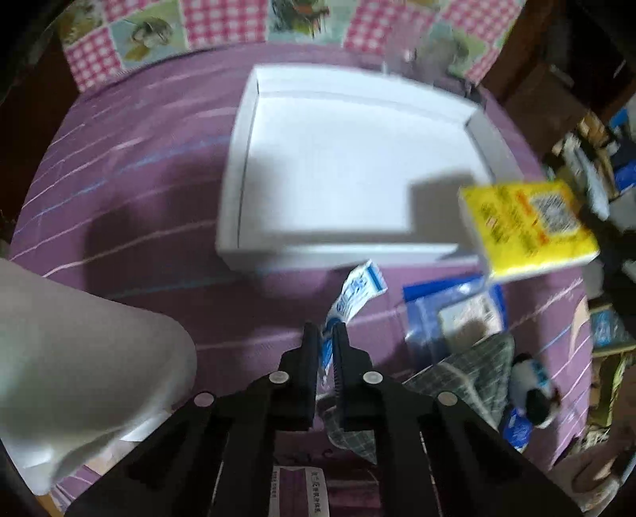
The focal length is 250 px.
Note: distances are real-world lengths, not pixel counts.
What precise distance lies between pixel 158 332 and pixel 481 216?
0.642 feet

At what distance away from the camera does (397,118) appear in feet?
0.720

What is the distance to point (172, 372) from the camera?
10.0cm

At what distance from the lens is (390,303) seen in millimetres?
160

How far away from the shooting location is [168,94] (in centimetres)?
19.8

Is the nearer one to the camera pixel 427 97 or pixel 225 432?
pixel 225 432

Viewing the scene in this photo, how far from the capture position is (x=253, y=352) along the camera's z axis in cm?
14.0

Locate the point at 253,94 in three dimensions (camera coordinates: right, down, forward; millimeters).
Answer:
(-66, -163, 182)

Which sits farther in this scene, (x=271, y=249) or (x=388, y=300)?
(x=388, y=300)

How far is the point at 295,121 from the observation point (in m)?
0.197

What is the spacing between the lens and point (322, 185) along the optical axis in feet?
0.587

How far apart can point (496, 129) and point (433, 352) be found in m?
0.356

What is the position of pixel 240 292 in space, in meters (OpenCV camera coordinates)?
(-0.053, 0.017, 0.149)

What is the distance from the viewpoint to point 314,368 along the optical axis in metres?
0.084

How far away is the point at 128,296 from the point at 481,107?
46.8 centimetres

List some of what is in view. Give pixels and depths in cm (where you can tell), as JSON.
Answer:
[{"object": "black-and-white plush toy", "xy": [532, 393]}, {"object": "yellow pack", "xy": [528, 227], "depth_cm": 11.2}, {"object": "blue plastic pouch", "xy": [448, 314], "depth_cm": 15.1}, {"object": "checked cloth pouch", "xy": [473, 378], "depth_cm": 10.7}, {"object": "white shallow tray", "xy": [234, 167], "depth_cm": 14.1}, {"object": "thin blue-and-white packet", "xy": [359, 288], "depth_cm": 13.8}]

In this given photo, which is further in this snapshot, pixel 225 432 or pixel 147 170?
pixel 147 170

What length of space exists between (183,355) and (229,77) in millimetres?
301
